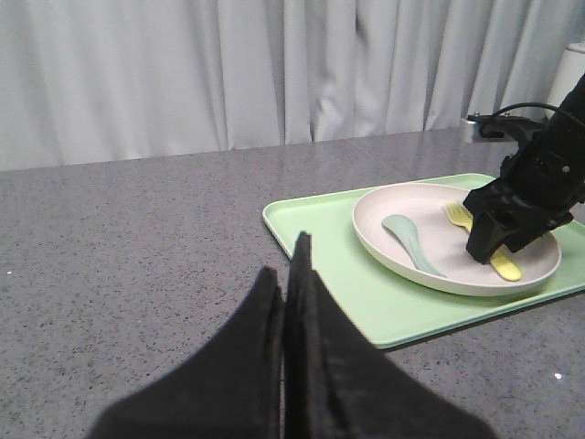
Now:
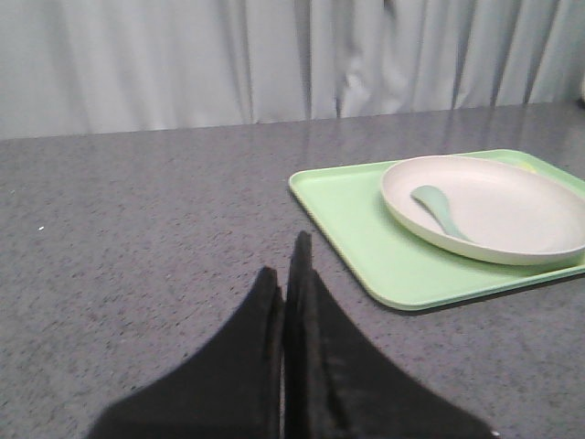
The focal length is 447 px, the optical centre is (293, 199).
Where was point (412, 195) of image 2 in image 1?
[383, 224]
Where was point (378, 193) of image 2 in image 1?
[350, 223]
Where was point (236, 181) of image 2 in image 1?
[209, 213]
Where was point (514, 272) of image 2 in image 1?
[478, 303]
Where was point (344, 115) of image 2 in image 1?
[318, 139]
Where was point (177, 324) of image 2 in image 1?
[148, 374]
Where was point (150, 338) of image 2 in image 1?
[120, 390]
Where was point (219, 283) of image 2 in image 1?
[191, 326]
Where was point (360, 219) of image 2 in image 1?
[332, 251]
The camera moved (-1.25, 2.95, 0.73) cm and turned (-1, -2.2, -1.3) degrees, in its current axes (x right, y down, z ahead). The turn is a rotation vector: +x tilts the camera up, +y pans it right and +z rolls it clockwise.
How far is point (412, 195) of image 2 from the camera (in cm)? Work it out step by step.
In image 1: (383, 224)
Lens distortion: small
Without the rotation = (383, 224) rotated by (1, 2.2, 1.3) degrees = (400, 219)
Disparity in y = 219 - 195 = 24 px
Pixels from centre = 219 - 199 = 20 px
Depth = (focal length · move down - pixels from centre · move ahead) / disparity = (447 · 2.95 - 20 · 0.73) / 24 = (1318.65 - 14.6) / 24 = 1304.05 / 24 = 54.3 cm
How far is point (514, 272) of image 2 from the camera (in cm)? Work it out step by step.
In image 1: (478, 303)
Lens distortion: small
Without the rotation = (478, 303) rotated by (1, 2.2, 1.3) degrees = (495, 301)
Disparity in y = 301 - 272 = 29 px
Pixels from centre = 301 - 199 = 102 px
Depth = (focal length · move down - pixels from centre · move ahead) / disparity = (447 · 2.95 - 102 · 0.73) / 29 = (1318.65 - 74.46) / 29 = 1244.19 / 29 = 42.9 cm
